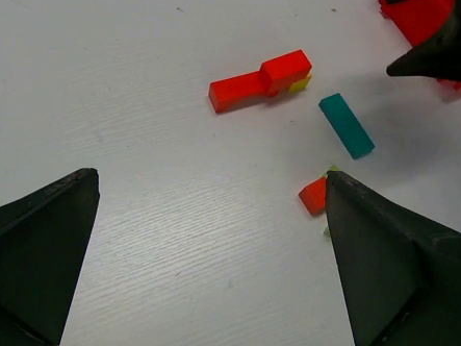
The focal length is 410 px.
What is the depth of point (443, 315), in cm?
6.7
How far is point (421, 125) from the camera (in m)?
0.481
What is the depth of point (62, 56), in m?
0.457
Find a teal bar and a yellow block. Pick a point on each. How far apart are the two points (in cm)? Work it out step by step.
Teal bar: at (334, 107), depth ~ 46.2 cm
Yellow block: at (300, 84), depth ~ 46.6 cm
Gap across the image ~ 4.6 cm
Depth gap = 46.6 - 46.2 = 0.4 cm
Distance = sqrt(gap across the image**2 + depth gap**2) = sqrt(4.6**2 + 0.4**2) = 4.6 cm
